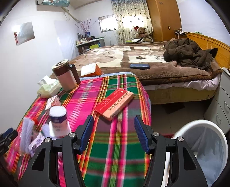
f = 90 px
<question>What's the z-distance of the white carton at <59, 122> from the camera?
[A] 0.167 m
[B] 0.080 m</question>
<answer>A</answer>
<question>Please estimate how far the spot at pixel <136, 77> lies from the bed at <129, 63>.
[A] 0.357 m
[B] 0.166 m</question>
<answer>A</answer>
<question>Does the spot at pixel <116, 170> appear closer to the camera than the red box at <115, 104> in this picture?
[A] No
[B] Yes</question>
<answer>B</answer>
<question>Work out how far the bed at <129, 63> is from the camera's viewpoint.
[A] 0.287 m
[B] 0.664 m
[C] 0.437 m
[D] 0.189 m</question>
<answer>B</answer>
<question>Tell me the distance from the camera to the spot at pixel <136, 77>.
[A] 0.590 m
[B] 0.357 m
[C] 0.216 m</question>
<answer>B</answer>
